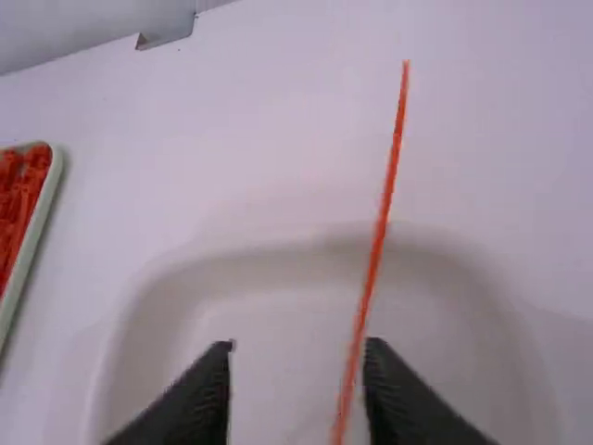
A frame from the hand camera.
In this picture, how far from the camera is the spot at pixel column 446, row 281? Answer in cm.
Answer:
About 16 centimeters
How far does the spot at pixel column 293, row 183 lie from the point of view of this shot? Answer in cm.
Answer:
About 24 centimeters
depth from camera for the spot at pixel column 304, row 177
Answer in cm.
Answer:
About 23 centimeters
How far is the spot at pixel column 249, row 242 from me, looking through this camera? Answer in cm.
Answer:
About 18 centimeters
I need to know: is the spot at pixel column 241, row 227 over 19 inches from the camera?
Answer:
No
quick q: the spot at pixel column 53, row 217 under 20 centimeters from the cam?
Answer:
No
